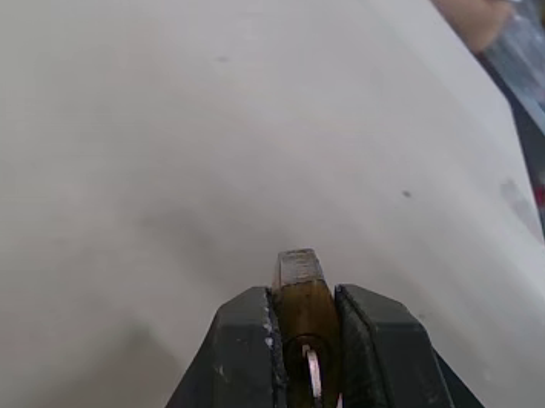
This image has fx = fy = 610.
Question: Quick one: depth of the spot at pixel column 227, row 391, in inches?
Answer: Approx. 2.7in

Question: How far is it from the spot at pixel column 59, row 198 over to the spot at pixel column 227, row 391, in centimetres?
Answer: Approx. 6.5cm

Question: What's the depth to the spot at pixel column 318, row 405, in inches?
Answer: Approx. 3.5in

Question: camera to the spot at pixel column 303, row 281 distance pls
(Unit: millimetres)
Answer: Approx. 103mm

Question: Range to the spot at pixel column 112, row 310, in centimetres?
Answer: Approx. 11.0cm

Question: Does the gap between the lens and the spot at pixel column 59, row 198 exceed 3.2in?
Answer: Yes

